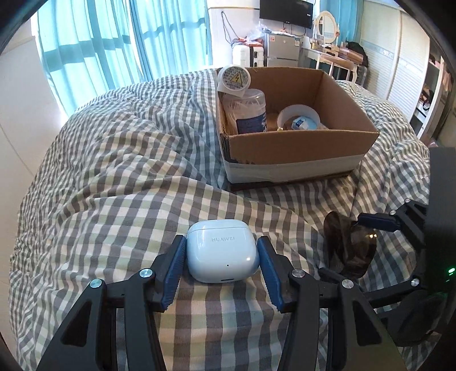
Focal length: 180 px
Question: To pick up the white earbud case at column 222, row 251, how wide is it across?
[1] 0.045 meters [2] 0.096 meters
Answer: [1] 0.045 meters

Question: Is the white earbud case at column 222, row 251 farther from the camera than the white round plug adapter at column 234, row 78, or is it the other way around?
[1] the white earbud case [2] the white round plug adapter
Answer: [2] the white round plug adapter

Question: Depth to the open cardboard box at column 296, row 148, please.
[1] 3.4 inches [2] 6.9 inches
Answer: [2] 6.9 inches

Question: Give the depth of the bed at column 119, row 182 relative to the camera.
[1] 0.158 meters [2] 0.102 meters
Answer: [1] 0.158 meters

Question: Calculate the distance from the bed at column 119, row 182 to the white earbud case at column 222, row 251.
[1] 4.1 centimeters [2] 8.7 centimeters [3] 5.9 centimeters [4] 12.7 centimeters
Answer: [4] 12.7 centimeters

